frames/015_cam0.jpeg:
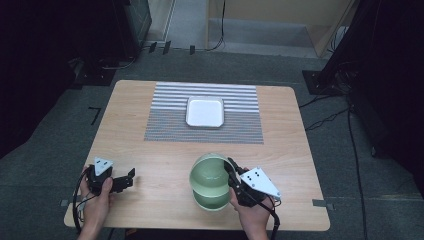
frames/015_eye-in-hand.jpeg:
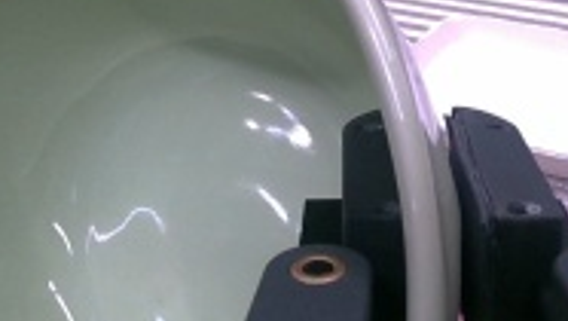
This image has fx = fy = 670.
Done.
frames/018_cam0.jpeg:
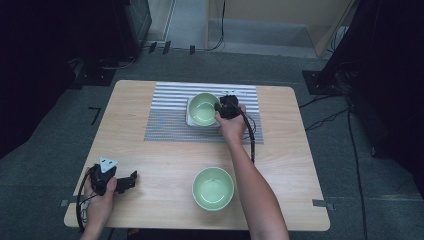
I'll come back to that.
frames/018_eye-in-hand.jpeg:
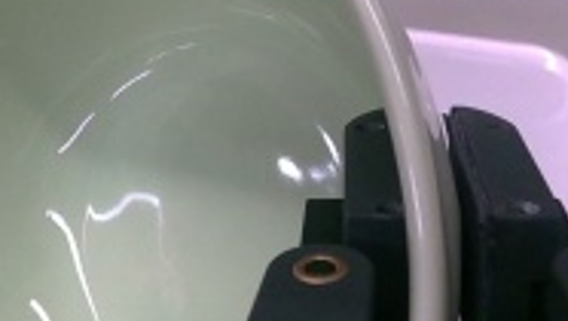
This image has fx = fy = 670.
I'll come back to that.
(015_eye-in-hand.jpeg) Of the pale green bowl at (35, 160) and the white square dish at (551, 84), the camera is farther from the white square dish.
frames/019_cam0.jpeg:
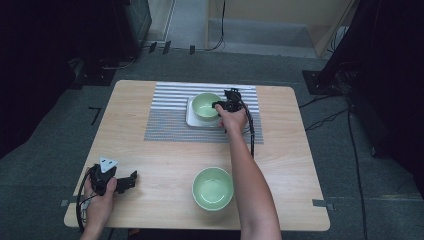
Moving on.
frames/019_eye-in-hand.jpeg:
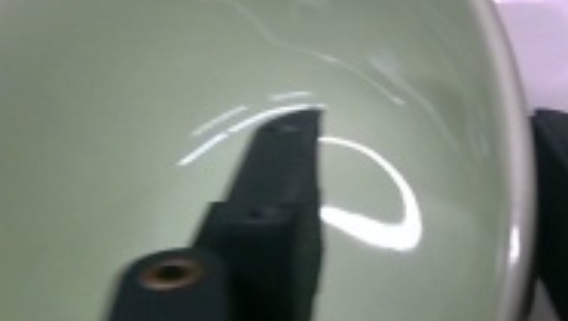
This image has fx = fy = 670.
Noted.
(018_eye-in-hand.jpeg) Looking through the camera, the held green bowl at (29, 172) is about 7.3 in away.
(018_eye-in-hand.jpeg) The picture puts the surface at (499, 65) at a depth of 7.1 in.
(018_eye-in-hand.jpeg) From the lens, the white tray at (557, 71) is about 6.8 in away.
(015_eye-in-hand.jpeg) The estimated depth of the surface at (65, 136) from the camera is 7.1 in.
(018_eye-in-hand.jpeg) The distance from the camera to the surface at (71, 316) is 7.2 in.
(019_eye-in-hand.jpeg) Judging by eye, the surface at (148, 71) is 5.5 in from the camera.
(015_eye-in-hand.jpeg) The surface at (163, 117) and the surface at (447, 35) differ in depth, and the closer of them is the surface at (163, 117).
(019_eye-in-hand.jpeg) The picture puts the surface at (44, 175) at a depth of 5.6 in.
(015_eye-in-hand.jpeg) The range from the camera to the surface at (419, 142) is 3.0 in.
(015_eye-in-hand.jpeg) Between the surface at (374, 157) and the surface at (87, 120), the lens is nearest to the surface at (374, 157).
